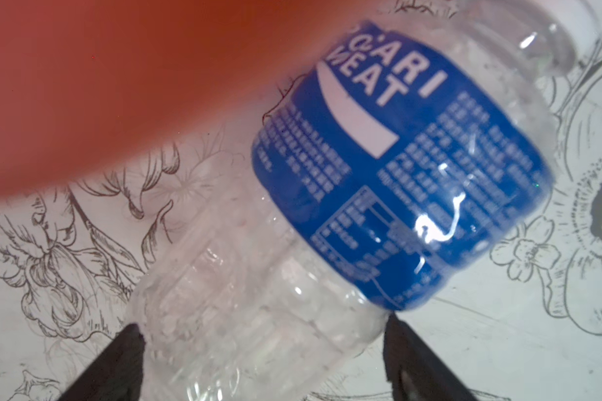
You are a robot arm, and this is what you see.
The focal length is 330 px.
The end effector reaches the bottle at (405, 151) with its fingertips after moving 2.9 cm right, 5.7 cm up and 0.1 cm back.
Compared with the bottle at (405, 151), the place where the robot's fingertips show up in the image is lower.
